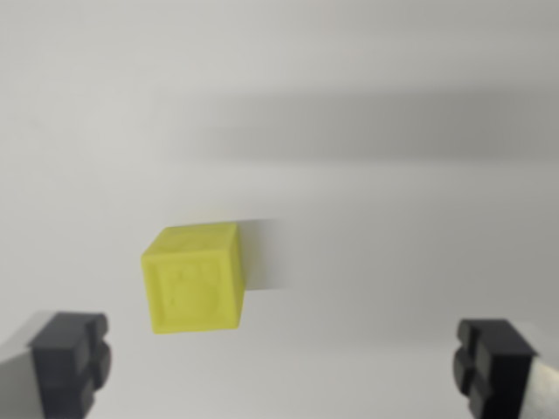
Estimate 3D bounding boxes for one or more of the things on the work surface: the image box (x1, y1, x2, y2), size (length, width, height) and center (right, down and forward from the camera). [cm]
- yellow cube block: [141, 223, 245, 333], [5.7, 5.7, 5.0], [-5.4, 4.3, 30.1] cm

